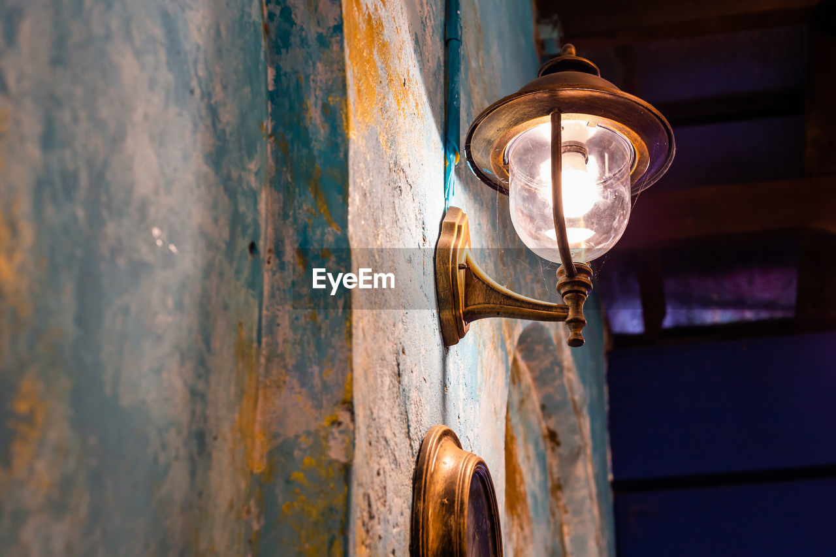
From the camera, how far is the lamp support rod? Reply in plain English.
The distance from the camera to the lamp support rod is 1112 millimetres.
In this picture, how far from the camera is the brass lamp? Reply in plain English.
The camera depth at the brass lamp is 1114 millimetres.
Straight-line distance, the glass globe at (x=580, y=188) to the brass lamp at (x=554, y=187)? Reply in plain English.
The glass globe at (x=580, y=188) and the brass lamp at (x=554, y=187) sit about 62 millimetres from each other.
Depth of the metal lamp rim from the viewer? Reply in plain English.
The camera depth at the metal lamp rim is 1143 millimetres.
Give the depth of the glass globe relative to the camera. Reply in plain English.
The glass globe sits 1165 millimetres from the camera.
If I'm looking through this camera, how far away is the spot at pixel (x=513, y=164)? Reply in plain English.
The range from the camera to the spot at pixel (x=513, y=164) is 1219 millimetres.
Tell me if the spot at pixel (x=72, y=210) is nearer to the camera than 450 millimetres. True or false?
false
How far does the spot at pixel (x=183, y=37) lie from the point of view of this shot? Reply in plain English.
The range from the camera to the spot at pixel (x=183, y=37) is 891 millimetres.
